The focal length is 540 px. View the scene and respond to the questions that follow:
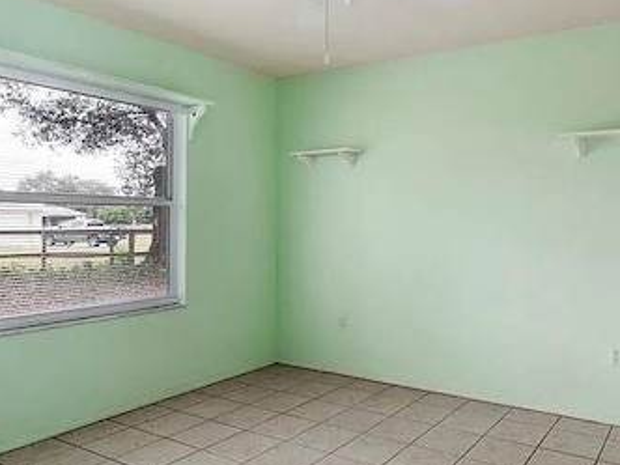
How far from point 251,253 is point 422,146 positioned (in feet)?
5.53

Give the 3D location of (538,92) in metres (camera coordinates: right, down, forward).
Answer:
(1.49, -0.92, 3.25)

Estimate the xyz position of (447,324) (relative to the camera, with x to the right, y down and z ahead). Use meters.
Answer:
(1.00, 0.65, 3.74)

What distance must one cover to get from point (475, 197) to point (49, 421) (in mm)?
2899

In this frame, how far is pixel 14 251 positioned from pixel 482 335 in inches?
112

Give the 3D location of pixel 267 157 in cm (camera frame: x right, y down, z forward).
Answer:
(-31, -64, 468)

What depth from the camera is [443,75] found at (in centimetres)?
371

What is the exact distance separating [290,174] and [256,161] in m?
0.30

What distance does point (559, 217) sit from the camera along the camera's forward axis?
3178 millimetres

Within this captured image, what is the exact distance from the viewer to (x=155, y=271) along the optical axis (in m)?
4.03

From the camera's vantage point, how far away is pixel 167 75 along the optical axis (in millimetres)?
3918

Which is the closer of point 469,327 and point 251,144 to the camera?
point 469,327

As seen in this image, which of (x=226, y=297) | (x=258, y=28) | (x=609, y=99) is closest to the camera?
(x=609, y=99)

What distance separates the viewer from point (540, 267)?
10.7 ft

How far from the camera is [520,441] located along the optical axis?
114 inches

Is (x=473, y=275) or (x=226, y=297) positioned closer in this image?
(x=473, y=275)

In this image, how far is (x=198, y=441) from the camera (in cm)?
322

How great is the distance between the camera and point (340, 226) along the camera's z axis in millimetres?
4362

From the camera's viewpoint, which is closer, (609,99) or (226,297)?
(609,99)

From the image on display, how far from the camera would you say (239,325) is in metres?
4.50

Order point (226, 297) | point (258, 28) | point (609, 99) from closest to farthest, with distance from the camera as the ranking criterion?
1. point (609, 99)
2. point (258, 28)
3. point (226, 297)

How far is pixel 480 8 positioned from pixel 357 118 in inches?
58.6

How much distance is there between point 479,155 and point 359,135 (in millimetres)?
1042
